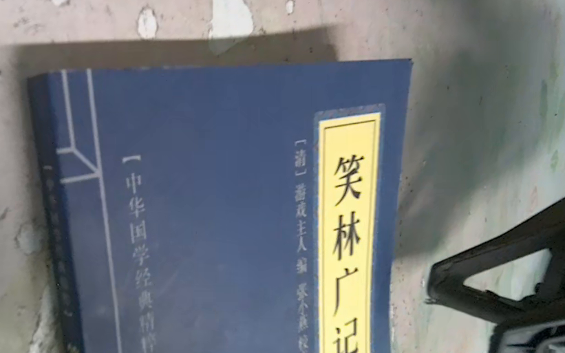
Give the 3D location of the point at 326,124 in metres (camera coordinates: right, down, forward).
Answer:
(0.011, -0.013, 0.149)

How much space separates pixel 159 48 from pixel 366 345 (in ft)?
0.399

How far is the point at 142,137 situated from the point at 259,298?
5.8 cm

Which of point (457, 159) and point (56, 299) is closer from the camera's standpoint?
point (56, 299)

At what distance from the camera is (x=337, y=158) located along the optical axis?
0.507 ft

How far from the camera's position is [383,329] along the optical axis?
0.186 meters

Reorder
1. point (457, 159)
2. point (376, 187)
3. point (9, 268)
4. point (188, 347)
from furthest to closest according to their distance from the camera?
1. point (457, 159)
2. point (376, 187)
3. point (188, 347)
4. point (9, 268)

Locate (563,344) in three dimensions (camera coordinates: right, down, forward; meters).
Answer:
(0.098, 0.059, 0.199)

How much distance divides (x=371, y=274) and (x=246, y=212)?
6.8 centimetres

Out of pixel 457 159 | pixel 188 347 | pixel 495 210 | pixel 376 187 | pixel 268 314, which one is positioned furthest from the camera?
pixel 495 210

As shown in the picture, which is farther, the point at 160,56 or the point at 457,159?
the point at 457,159

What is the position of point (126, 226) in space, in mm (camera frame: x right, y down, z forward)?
(-34, 10, 95)

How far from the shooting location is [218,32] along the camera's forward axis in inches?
5.44

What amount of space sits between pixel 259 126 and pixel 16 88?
6.3 centimetres

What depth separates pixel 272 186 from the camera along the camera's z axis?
133 millimetres

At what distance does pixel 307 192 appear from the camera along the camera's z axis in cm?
14.5

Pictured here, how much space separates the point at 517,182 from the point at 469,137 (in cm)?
13.4

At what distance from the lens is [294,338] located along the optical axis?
14.6cm

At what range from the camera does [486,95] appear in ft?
1.154

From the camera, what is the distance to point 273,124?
0.132m

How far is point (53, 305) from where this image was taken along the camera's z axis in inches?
3.65

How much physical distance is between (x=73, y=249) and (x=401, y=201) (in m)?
0.193
